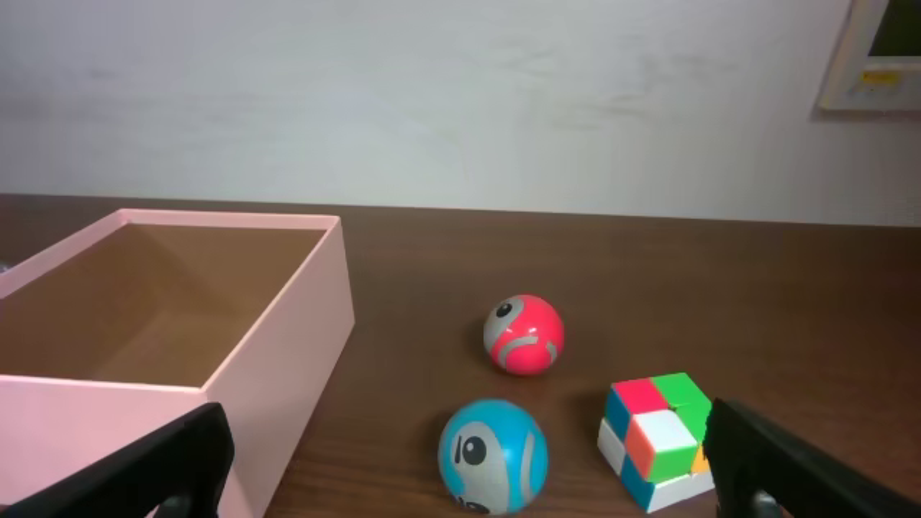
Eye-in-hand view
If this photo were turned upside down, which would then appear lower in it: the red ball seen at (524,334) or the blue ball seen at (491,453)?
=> the red ball
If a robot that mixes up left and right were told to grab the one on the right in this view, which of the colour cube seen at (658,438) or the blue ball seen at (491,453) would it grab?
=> the blue ball
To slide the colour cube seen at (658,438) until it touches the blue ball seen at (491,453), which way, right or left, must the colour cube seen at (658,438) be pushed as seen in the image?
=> left
